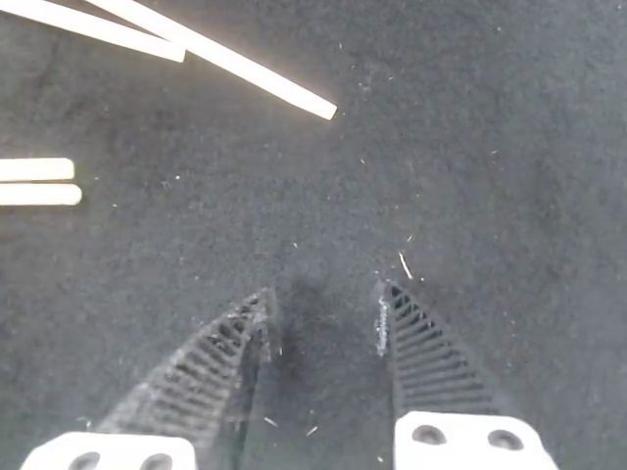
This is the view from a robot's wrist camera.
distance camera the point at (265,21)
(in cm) Around 14.1 centimeters
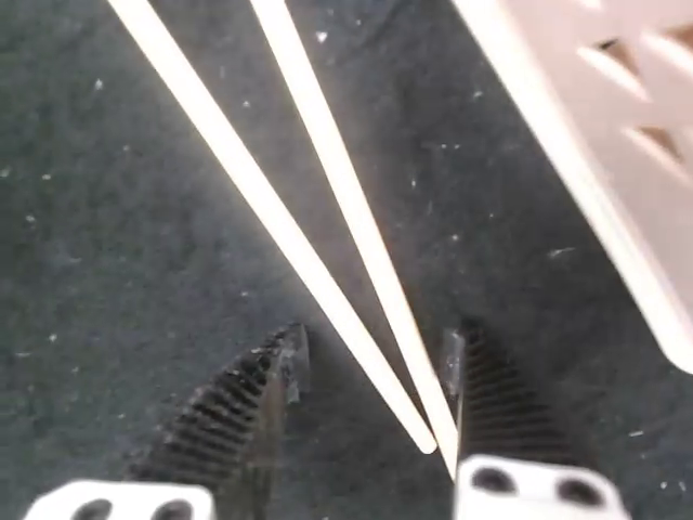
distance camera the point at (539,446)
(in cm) Around 8.4 centimeters
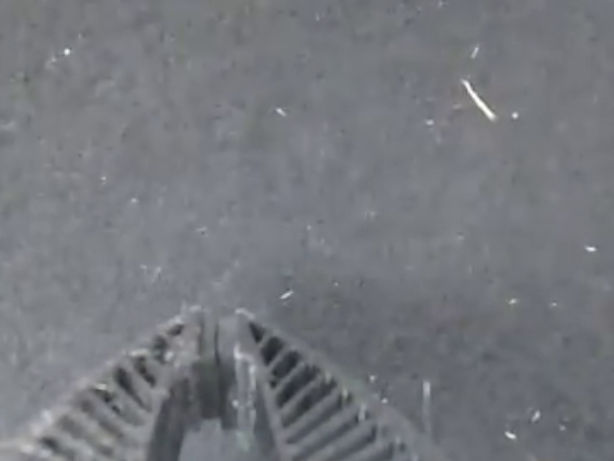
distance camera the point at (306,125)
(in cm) Around 14.1 centimeters
